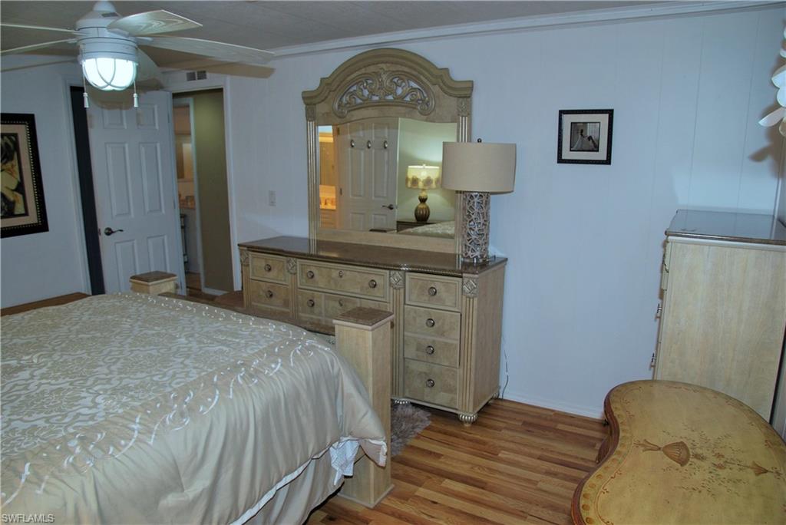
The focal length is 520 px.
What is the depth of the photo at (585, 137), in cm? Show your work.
Endpoints: (557, 136), (612, 136)
Real span ≈ 31.5 cm
Span in pixels = 612 − 557 = 55 px
Depth = focal length × real span / span in pixels = 520 × 31.5 / 55 = 297.8 cm
